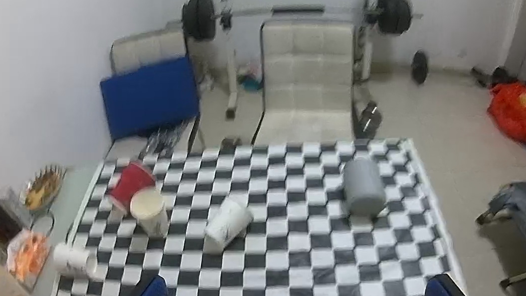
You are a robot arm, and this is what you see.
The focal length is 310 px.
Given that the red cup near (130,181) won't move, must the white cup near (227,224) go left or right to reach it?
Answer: left
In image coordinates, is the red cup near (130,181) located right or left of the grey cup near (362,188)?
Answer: left
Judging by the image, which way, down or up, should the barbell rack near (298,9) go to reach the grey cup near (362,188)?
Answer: down
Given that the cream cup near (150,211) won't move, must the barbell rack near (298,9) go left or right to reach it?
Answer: left
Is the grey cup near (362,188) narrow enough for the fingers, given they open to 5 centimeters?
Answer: no
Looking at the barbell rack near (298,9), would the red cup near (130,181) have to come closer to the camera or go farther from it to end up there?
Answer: farther
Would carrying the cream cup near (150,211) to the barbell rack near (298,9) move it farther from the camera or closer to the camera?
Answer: farther
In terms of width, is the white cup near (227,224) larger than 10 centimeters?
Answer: no
